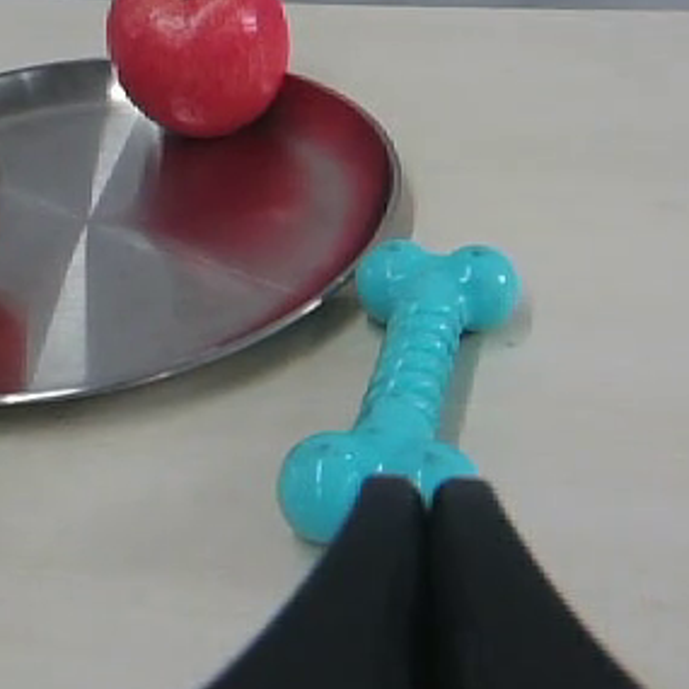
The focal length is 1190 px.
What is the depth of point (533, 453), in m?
0.387
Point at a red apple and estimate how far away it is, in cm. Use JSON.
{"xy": [194, 22], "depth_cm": 51.3}
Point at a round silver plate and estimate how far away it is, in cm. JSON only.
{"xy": [151, 252], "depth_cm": 48.9}
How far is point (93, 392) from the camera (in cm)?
40.4
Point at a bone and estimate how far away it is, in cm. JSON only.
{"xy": [431, 300], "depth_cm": 41.3}
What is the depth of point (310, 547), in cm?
35.8
